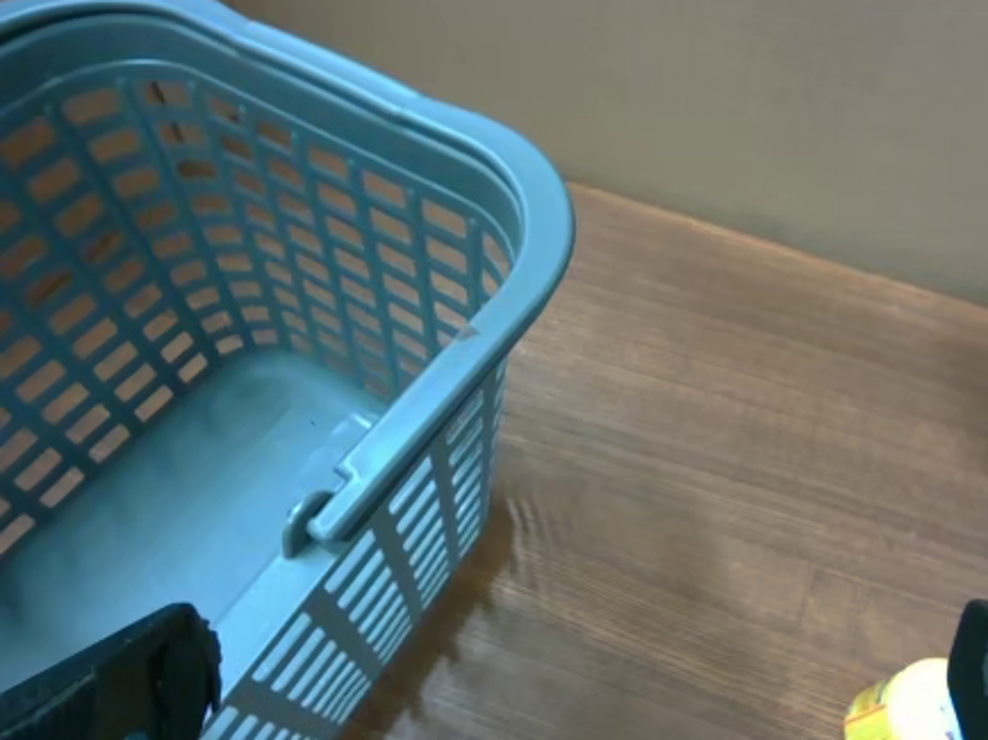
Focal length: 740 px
Query: If the end effector wanted to touch the can, how should it shift along each of its own axes? (Unit: centimeters) Return JSON. Use signs: + is right and down and forward.
Result: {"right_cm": 16.4, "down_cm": 25.2, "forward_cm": 18.5}
Query: How far is it, along the gripper's heading, from the fingertips to the basket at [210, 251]? (Unit: centimeters) Return JSON.
Result: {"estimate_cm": 37.0}
Query: For the basket, what's the left/right correction for the gripper? (Unit: centimeters) Return JSON. Use signs: + is right.
Result: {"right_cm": -23.0}
